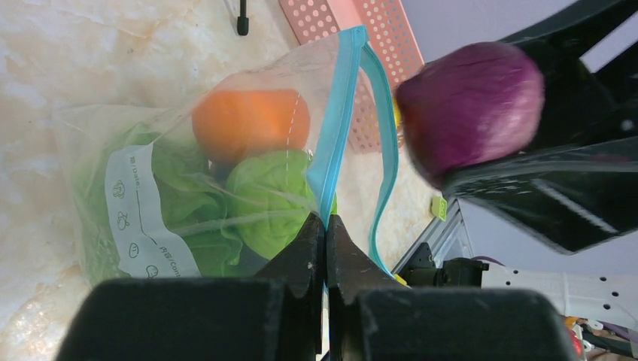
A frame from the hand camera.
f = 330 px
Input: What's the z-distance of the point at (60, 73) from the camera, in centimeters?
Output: approximately 27.6 centimeters
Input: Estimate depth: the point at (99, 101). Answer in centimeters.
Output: approximately 29.4 centimeters
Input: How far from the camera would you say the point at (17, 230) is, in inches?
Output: approximately 9.7 inches
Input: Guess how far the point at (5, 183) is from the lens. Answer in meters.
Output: approximately 0.244 meters
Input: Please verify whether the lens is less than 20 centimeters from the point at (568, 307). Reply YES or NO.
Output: NO
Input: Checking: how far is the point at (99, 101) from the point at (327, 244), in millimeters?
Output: approximately 293 millimeters
